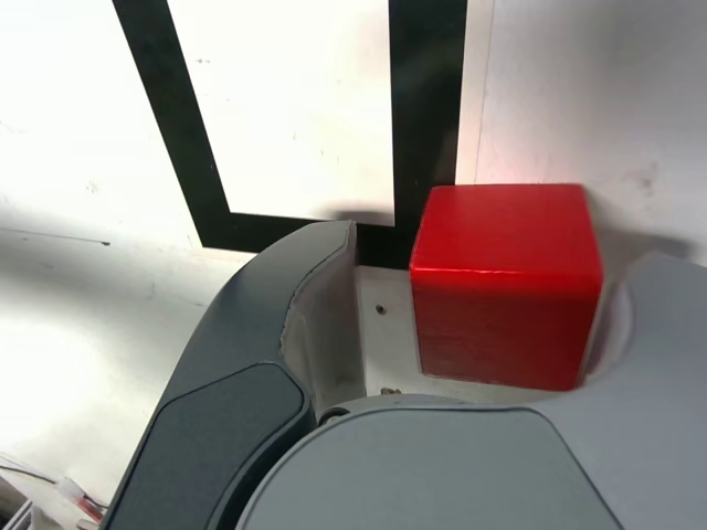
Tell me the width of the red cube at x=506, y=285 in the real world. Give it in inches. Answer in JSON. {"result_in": 1.5}
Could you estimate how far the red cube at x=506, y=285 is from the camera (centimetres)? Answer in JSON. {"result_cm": 9.3}
